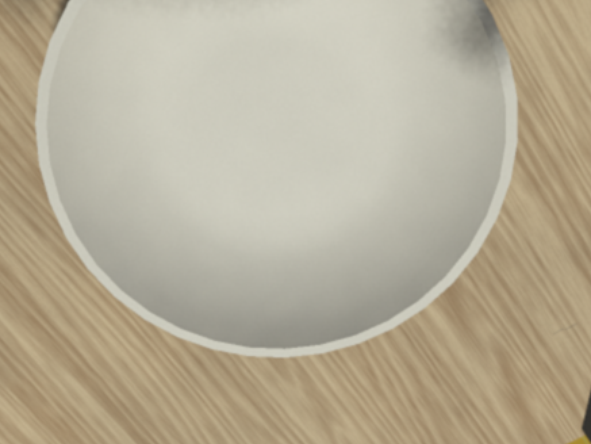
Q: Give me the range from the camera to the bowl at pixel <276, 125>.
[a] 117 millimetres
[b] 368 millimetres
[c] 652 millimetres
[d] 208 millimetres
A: d
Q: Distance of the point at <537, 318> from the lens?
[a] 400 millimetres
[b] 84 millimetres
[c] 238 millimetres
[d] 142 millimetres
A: c
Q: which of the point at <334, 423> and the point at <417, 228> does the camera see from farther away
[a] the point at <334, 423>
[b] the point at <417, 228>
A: a
